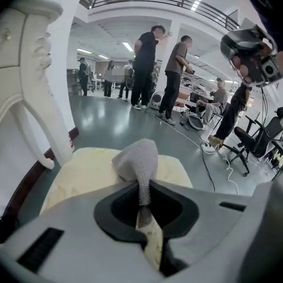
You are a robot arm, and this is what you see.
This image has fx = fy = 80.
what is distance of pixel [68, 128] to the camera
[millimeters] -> 638
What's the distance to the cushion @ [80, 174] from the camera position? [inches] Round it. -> 5
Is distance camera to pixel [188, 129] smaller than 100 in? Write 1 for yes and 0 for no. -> 1
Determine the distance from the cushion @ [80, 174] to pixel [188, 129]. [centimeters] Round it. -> 155
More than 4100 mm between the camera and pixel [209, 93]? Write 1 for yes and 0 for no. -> 0
